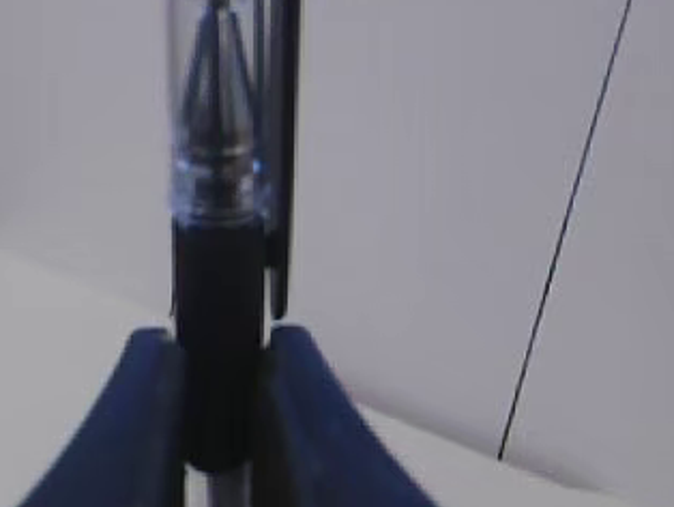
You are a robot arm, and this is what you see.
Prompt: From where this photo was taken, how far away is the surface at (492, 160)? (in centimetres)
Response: 105.1

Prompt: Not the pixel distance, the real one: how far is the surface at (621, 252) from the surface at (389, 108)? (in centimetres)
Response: 25.8

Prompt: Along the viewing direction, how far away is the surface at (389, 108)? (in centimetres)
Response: 107.5

